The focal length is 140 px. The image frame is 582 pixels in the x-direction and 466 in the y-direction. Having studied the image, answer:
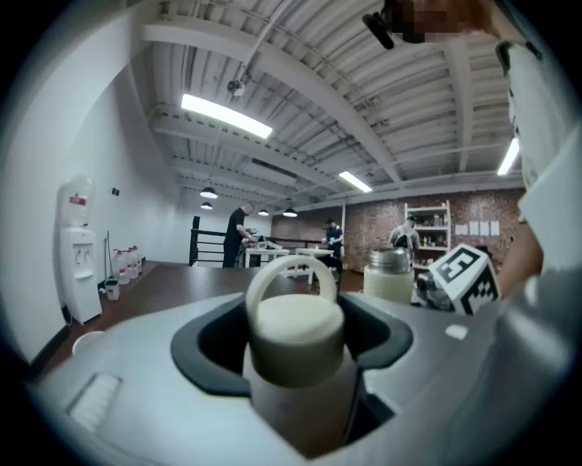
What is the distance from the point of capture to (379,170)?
302.5cm

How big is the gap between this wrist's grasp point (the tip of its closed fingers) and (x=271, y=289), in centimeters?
61.9

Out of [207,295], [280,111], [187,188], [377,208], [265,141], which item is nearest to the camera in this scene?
[207,295]

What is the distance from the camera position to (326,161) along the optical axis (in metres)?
3.16

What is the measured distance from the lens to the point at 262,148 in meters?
2.71

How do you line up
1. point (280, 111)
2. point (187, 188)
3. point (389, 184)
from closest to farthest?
point (280, 111) < point (389, 184) < point (187, 188)

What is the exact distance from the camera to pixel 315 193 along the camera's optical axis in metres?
4.84

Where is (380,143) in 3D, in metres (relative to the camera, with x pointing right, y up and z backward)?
(1.656, 1.633, -2.059)

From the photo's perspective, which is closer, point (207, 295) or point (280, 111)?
point (207, 295)

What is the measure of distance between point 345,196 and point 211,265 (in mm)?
5431

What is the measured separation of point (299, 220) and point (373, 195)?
11.208ft

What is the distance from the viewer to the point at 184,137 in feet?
7.45

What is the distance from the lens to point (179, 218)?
15.654 feet

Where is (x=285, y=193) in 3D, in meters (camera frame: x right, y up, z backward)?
(-0.255, 1.438, -5.253)

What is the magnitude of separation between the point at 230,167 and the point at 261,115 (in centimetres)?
244.7

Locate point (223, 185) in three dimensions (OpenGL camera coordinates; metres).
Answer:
(-2.944, 1.907, -5.305)

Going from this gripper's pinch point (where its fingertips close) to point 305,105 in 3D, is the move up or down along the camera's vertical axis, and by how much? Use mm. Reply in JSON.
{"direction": "up", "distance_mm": 1915}

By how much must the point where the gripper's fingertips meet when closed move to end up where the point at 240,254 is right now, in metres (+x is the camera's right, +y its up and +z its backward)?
(-0.932, -0.381, -2.214)

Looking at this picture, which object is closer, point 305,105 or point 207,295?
point 207,295

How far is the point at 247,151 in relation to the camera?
2.56m

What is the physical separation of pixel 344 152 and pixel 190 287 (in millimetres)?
3341

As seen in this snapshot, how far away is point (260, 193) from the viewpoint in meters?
5.86

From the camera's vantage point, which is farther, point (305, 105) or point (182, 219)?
point (182, 219)

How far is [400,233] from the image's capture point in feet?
7.01

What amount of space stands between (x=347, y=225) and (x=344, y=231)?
0.26m

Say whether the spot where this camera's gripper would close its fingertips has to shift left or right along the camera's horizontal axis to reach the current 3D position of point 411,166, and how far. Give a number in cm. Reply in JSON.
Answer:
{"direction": "right", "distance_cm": 284.4}

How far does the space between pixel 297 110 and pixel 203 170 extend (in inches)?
131.00
